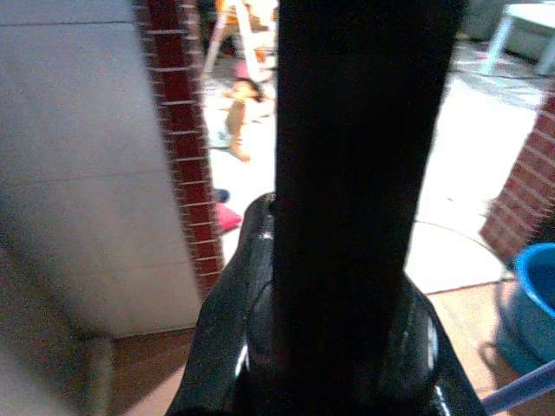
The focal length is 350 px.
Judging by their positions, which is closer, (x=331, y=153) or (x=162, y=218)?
(x=331, y=153)

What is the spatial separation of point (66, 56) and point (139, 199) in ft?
0.85

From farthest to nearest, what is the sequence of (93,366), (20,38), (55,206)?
(93,366) > (55,206) > (20,38)

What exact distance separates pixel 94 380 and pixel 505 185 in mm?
1226

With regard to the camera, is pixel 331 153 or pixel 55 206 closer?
pixel 331 153

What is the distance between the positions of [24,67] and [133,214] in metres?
0.29

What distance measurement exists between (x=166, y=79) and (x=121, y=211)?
278mm

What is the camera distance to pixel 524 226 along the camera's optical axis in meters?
1.03

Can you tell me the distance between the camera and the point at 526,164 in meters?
1.00

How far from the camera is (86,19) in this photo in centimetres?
44.9

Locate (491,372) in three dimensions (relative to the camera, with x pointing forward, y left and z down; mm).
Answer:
(843, -499, 395)

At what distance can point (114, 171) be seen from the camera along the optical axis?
0.60 metres

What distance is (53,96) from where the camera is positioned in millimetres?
508

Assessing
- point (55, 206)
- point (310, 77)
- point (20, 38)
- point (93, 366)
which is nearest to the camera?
point (310, 77)

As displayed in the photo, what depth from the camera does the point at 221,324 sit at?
61 mm

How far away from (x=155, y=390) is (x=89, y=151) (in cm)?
57.4

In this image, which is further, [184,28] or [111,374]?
[111,374]

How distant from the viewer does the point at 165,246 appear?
734 millimetres

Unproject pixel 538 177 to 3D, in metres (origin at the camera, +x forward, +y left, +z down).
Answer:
(0.968, -0.700, -0.078)

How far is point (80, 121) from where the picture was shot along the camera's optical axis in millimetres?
538

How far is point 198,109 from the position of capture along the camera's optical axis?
546 mm

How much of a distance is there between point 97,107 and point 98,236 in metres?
0.28

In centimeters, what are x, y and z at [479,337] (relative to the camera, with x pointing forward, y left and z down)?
(90.6, -50.5, 33.6)
